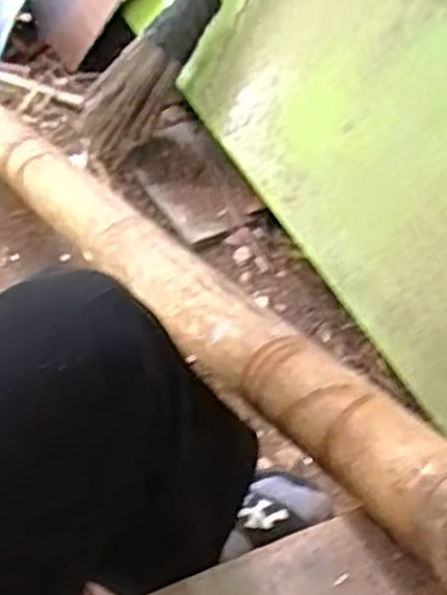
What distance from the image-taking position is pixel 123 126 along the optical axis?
1.287 meters

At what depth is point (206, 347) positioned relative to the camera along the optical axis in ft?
2.093

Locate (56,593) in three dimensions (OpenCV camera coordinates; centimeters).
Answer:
(-8.9, 15.8, 41.9)

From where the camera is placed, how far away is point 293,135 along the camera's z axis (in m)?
1.138

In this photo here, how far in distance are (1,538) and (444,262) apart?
66.2 centimetres

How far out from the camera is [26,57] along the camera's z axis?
1501mm

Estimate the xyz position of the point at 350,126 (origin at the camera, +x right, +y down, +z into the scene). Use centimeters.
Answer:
(16.1, -21.4, 107.3)

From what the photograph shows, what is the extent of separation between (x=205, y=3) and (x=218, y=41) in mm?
55

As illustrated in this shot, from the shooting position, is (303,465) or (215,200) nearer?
(303,465)

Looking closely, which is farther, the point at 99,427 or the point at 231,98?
the point at 231,98

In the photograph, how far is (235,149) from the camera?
121.4 centimetres

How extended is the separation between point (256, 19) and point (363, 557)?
3.100 ft

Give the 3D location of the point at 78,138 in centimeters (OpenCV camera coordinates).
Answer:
(-22.3, -24.0, 129.3)

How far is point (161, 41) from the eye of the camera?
1.243 meters

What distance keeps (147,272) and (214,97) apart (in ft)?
2.033

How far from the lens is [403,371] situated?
94.3cm

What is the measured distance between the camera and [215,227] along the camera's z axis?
1.211 meters

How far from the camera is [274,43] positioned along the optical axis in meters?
1.229

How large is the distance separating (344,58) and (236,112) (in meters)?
0.199

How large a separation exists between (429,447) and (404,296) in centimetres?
49.4

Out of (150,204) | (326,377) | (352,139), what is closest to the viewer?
(326,377)

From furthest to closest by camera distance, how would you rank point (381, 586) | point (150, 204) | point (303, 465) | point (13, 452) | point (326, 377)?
point (150, 204) → point (303, 465) → point (326, 377) → point (381, 586) → point (13, 452)

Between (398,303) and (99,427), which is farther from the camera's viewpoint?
(398,303)
